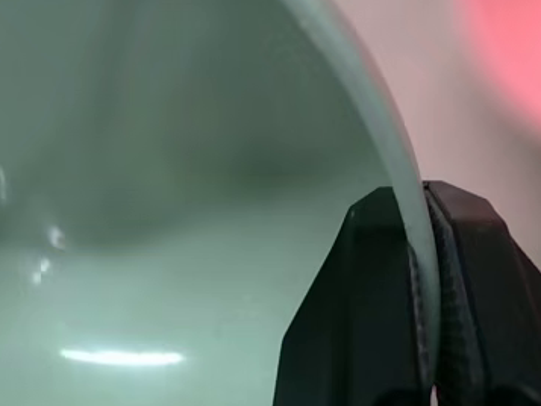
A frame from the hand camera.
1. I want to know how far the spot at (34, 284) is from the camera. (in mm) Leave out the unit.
160
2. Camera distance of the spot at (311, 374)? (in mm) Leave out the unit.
64
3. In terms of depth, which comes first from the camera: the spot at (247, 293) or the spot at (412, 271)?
spot at (412, 271)
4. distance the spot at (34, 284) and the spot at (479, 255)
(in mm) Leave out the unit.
125
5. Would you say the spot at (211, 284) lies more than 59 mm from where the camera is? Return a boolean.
True
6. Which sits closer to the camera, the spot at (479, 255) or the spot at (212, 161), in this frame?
spot at (479, 255)
